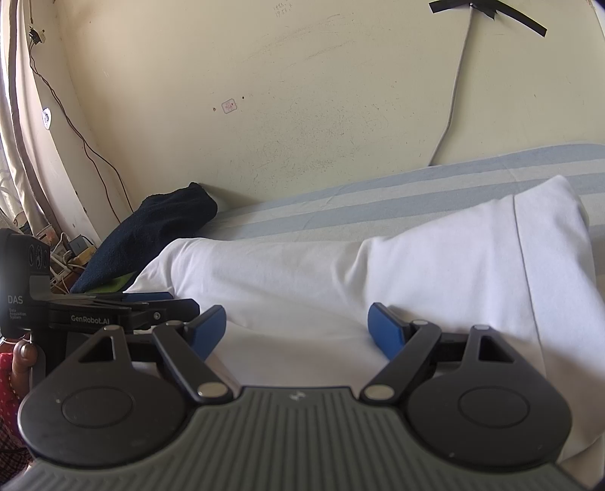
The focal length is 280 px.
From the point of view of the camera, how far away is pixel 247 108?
0.477 meters

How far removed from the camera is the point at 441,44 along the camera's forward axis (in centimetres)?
29.0

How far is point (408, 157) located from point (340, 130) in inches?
4.72

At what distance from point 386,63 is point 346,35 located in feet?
0.248

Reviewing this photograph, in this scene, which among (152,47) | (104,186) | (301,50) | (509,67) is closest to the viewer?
(509,67)

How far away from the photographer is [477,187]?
28.7cm

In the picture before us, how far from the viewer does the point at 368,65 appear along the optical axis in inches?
14.03

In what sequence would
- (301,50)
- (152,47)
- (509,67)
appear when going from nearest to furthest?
(509,67), (301,50), (152,47)

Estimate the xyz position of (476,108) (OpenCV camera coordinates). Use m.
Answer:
(0.267, -0.203, 0.323)

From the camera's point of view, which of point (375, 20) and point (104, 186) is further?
point (104, 186)

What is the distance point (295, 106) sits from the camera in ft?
1.444

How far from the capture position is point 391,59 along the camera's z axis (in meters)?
0.336

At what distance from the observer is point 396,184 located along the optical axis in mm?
385

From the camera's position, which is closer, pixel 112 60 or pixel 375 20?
pixel 375 20

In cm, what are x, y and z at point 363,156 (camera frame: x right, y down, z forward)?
(11.1, -14.7, 44.8)

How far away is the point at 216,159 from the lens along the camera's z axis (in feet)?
1.881

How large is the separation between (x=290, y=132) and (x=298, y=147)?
3.0cm

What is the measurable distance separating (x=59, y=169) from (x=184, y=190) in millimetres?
526

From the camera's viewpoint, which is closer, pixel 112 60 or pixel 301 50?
pixel 301 50

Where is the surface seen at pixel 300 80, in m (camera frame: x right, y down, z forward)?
(0.006, -0.270, 0.410)

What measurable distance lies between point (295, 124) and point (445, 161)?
25.9 cm

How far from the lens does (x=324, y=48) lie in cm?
36.3

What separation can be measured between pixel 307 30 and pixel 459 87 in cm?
24.8
